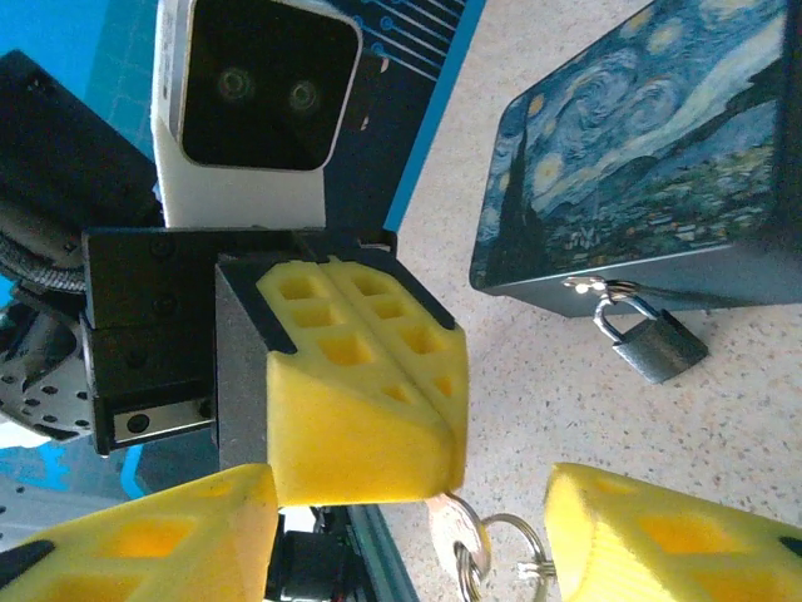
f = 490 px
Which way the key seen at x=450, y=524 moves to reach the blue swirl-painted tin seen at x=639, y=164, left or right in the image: right.
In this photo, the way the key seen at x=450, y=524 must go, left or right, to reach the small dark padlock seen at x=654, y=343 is right.
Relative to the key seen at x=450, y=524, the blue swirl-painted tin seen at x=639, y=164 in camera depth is farther.
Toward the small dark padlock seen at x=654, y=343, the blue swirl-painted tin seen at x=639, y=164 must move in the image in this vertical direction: down.
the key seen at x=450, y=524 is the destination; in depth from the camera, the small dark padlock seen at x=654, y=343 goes closer
